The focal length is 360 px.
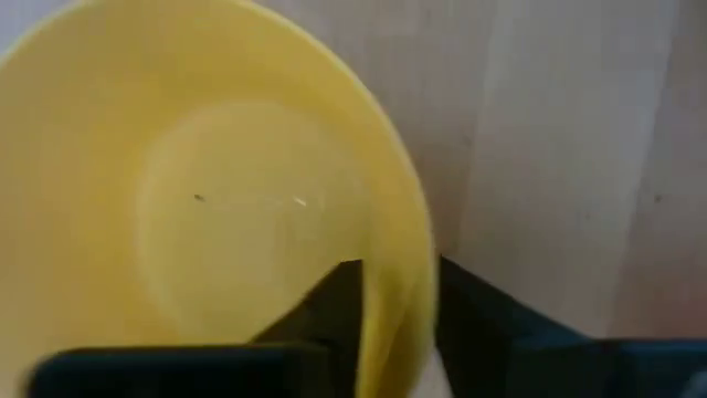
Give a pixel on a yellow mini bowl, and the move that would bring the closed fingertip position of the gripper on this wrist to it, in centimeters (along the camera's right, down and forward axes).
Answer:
(221, 221), offset (-5.9, -1.2, 1.9)

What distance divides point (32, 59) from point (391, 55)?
9.9cm

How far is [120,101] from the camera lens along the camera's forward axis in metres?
0.110

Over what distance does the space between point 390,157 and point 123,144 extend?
9.4 centimetres

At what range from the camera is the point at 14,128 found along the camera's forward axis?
9.6cm

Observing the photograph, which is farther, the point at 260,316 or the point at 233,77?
the point at 260,316

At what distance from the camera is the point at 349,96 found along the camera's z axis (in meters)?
0.088

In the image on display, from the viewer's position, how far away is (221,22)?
0.290 feet

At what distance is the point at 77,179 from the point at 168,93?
0.134 feet

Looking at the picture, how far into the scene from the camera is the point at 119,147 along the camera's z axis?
120 mm

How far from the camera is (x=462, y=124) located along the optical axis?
117mm

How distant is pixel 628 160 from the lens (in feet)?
0.355

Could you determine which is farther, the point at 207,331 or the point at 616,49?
the point at 207,331

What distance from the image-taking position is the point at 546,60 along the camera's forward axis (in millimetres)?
110

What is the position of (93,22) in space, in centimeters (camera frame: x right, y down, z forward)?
(-6.6, -4.5, 8.8)

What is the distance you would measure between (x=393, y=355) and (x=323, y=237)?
1.88 inches

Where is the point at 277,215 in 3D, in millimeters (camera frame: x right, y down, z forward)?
(-27, 4, 124)
